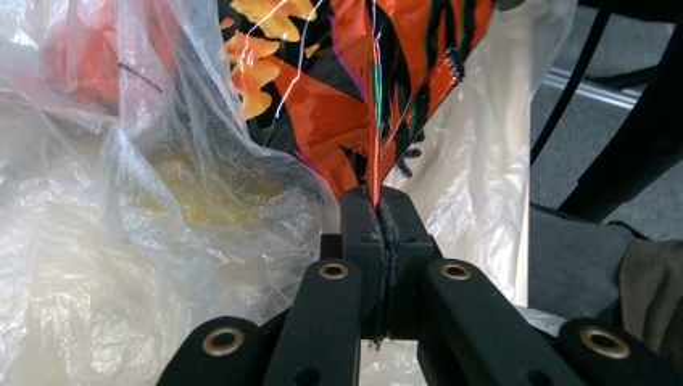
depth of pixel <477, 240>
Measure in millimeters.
180 millimeters
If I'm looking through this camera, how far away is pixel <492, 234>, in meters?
0.182 meters
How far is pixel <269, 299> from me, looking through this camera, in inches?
6.2 inches
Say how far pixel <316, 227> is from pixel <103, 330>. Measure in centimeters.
10.1 centimeters
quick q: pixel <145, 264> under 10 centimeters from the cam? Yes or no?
no
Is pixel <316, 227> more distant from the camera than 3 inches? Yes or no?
yes
